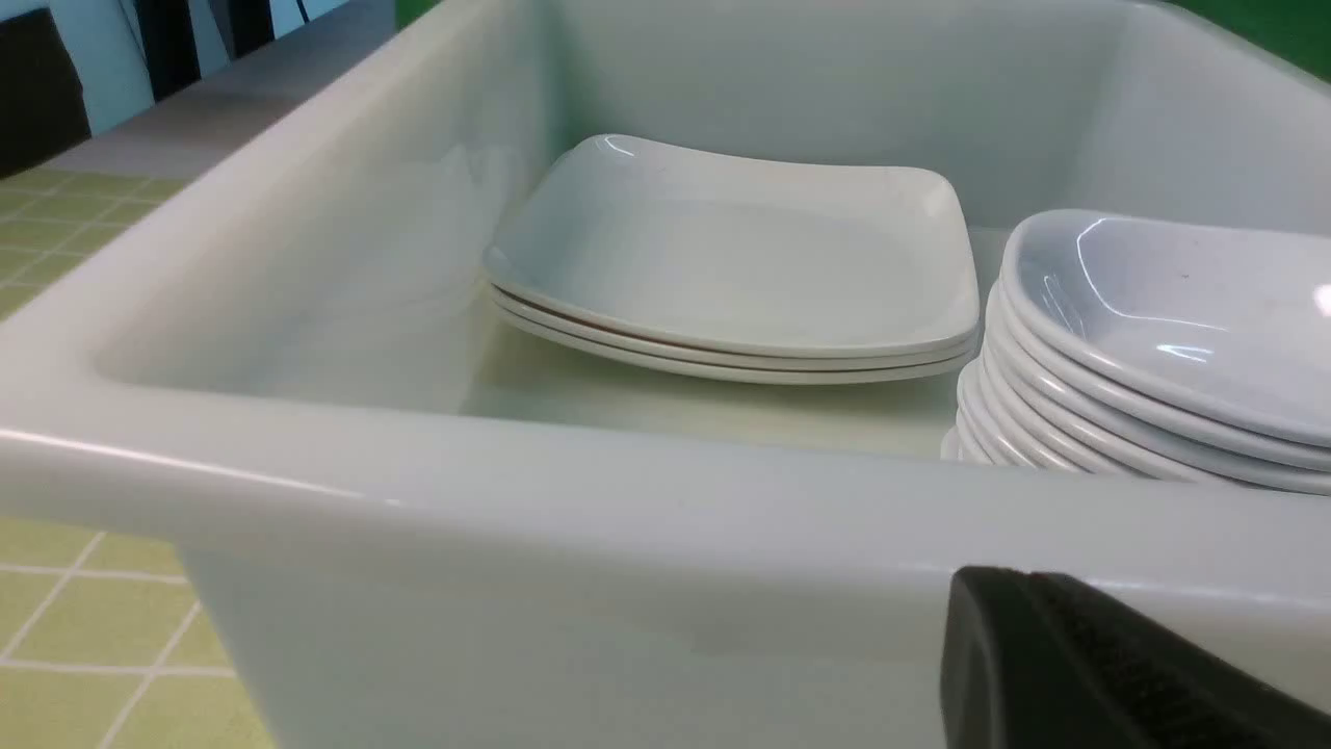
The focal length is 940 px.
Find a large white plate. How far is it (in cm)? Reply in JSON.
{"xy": [695, 248], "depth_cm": 52.4}
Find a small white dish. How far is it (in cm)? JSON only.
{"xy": [653, 362], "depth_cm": 42.8}
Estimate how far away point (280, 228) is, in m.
0.269
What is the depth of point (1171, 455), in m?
0.225
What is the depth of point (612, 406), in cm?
43.1
